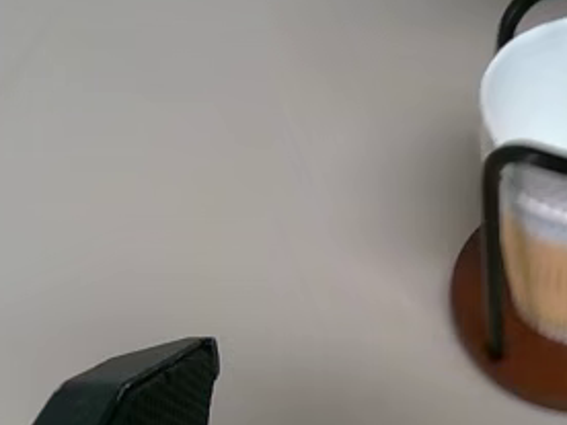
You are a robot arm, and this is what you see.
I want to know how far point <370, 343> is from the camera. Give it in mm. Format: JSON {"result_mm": 326}
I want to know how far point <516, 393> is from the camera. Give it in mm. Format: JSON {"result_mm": 293}
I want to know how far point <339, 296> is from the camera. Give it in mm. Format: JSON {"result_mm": 344}
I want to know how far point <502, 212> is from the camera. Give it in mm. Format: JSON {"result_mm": 253}
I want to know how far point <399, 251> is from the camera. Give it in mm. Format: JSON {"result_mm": 351}
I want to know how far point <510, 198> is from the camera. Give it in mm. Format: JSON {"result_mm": 243}
